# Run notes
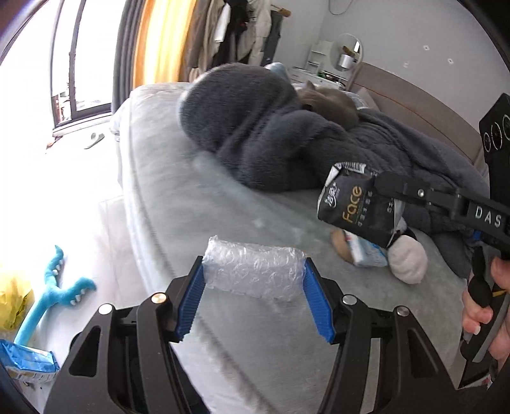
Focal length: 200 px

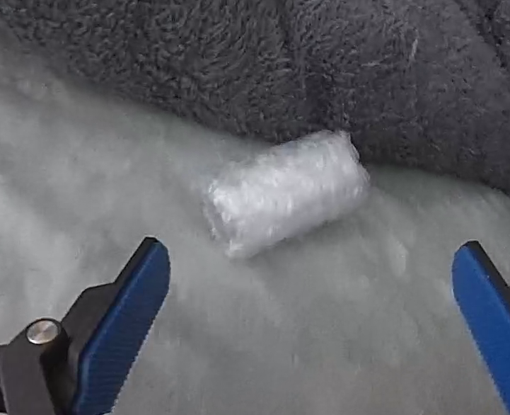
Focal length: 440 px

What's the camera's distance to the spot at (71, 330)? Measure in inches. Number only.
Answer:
3.3
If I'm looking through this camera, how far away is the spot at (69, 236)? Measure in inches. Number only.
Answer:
5.4
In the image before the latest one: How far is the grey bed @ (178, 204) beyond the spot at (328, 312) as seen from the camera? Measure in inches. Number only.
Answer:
6.4
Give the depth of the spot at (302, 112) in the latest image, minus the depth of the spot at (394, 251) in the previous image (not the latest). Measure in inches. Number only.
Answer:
-1.4
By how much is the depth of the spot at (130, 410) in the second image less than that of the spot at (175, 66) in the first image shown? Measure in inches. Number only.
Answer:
45.2
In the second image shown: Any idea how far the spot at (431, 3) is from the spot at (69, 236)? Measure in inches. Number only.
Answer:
7.4
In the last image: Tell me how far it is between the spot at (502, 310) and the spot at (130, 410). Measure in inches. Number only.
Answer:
3.9
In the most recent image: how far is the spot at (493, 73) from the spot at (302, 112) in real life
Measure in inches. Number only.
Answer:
4.4
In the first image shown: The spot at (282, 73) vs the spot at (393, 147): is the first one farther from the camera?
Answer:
Yes.
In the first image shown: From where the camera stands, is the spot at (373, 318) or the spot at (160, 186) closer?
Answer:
spot at (373, 318)
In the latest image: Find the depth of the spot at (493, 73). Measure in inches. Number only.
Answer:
7.8
